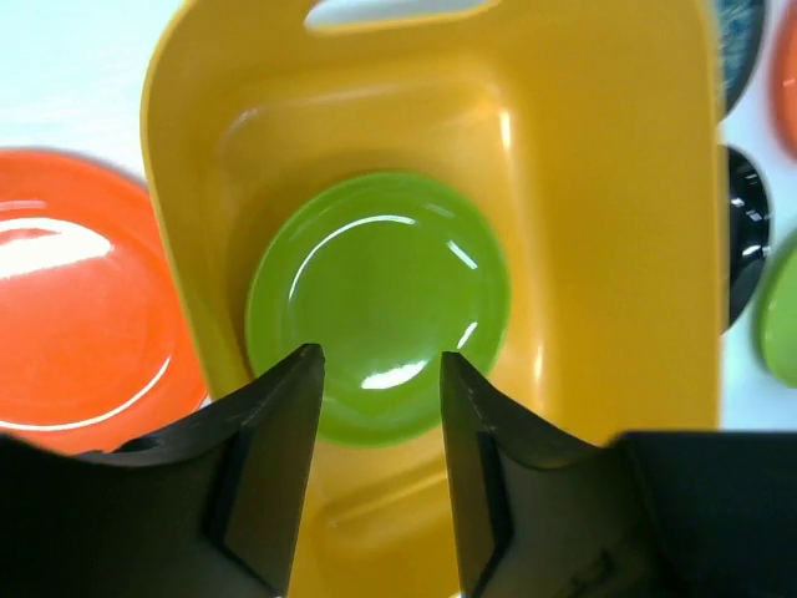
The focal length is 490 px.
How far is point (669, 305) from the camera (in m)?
0.238
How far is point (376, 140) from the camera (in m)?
0.258
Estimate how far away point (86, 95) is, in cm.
21.0
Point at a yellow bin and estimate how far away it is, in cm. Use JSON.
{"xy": [565, 112], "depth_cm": 25.7}
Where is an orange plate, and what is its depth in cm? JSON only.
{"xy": [101, 368], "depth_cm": 23.4}
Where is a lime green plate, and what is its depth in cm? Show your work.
Position in the image: (778, 314)
Edges: (778, 268), (778, 378)
Span in the image = 378 - 268 = 110 px
Physical span ~ 9.8 cm
Distance from the camera = focal length * physical span / span in the image = 490 * 9.8 / 110 = 43.7 cm
